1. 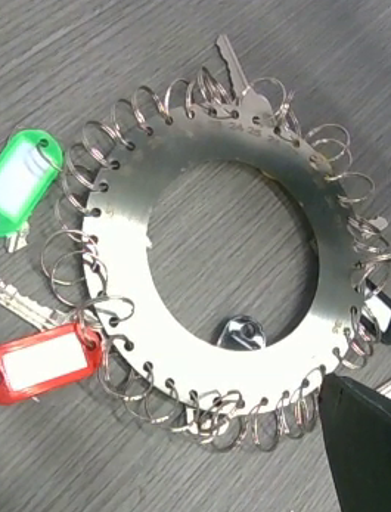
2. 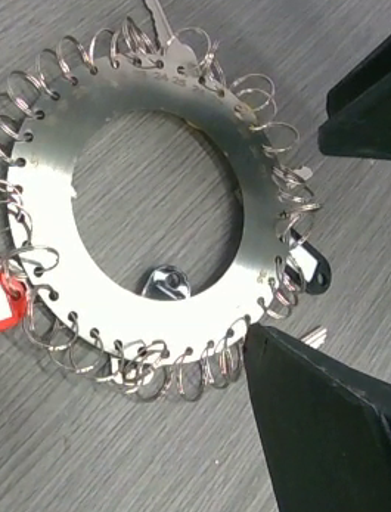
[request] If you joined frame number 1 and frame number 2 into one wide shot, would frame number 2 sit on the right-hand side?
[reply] Yes
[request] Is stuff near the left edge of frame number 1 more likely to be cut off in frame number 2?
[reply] Yes
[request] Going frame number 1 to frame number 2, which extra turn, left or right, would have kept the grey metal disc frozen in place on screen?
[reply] Left
